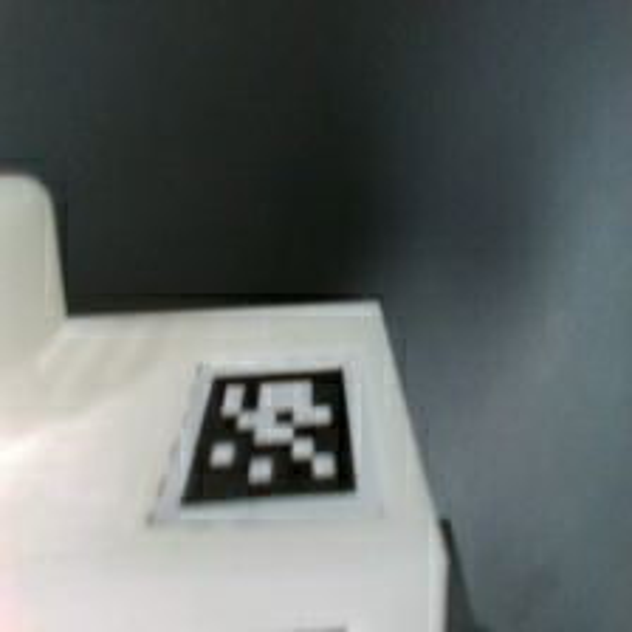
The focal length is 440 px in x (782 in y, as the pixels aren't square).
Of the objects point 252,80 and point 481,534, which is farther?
point 481,534

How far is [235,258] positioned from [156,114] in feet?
0.076

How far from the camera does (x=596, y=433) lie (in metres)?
0.110

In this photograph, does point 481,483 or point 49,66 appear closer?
point 49,66

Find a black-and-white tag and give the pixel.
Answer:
(275, 438)

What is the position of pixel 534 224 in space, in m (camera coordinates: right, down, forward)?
(0.048, -0.011, 0.100)

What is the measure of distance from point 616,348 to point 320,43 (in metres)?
0.080

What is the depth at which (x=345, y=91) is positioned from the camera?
3.70 inches

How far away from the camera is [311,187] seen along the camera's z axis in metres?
0.097

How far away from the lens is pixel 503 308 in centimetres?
10.3

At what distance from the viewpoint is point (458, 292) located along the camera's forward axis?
10.2 cm

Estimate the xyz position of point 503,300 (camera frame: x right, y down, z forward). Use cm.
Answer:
(4.2, -0.1, 10.3)

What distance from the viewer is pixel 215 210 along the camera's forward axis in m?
0.097

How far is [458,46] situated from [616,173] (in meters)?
0.040

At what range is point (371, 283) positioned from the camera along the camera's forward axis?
101 mm

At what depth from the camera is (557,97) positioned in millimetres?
96
